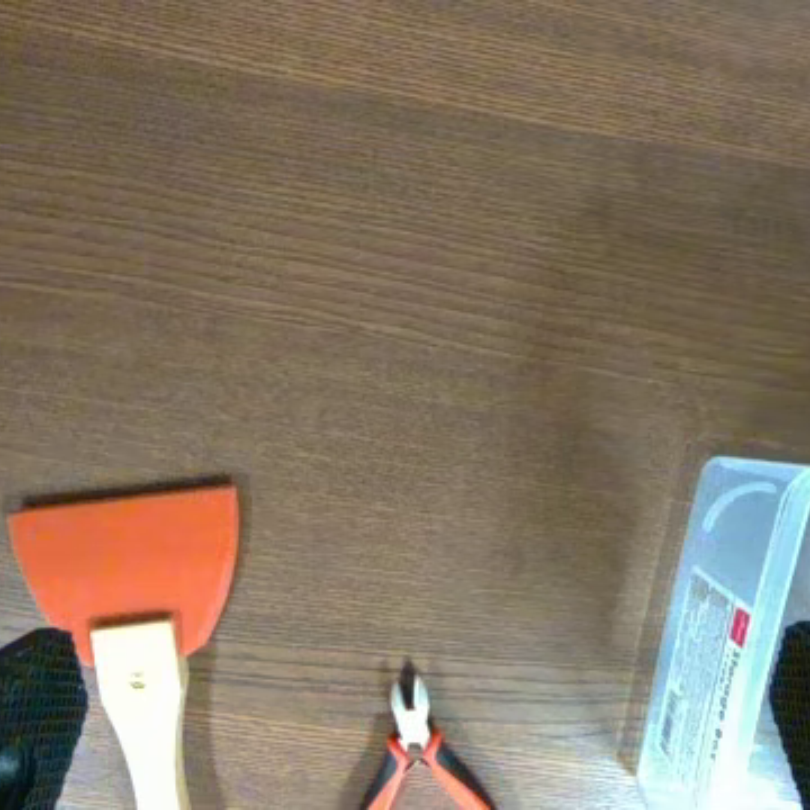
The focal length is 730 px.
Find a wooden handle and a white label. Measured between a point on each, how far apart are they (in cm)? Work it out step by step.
Wooden handle: at (133, 649), depth ≈ 30.8 cm
White label: at (714, 619), depth ≈ 28.1 cm
Gap across the image ≈ 23.6 cm
Depth gap = 30.8 - 28.1 = 2.7 cm
Distance = √(gap across the image² + depth gap²) = √(23.6² + 2.7²) = 23.8 cm
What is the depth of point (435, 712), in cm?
33.3
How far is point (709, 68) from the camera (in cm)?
32.5
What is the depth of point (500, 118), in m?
0.321
